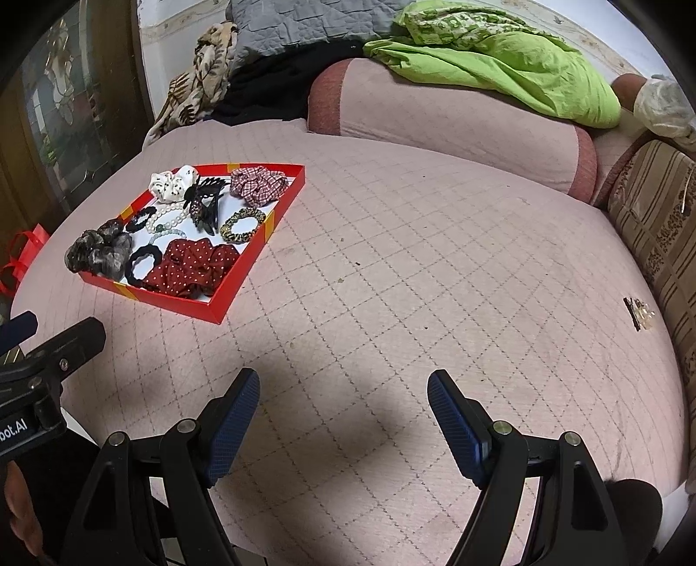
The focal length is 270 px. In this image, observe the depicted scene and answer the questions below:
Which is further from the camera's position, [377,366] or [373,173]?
[373,173]

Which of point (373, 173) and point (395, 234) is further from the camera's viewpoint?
point (373, 173)

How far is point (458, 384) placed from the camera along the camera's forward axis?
0.19 meters

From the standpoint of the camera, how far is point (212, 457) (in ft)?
0.20

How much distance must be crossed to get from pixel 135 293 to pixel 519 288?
417 mm

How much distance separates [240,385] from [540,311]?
29.9 cm

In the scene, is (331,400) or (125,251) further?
(125,251)

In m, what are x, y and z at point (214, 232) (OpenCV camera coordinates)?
(-0.154, -0.080, 0.285)

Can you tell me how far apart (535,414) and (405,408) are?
0.400 feet

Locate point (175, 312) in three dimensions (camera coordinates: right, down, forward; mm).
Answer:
(-163, 11, 222)

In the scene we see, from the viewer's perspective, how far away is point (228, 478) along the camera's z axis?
0.475 ft

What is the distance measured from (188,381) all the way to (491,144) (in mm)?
701

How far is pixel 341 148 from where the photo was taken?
1.569 feet

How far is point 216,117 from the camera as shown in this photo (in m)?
0.62

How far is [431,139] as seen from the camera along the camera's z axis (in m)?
0.52

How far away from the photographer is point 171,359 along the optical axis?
193 millimetres

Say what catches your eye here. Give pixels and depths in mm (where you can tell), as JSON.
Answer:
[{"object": "pink bolster", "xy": [457, 122], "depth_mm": 471}, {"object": "red dotted scrunchie", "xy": [192, 266], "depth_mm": 230}, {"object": "small hair clip", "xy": [638, 314]}, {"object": "shallow red box", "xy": [235, 279], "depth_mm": 230}]

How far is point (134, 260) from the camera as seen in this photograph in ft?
0.82
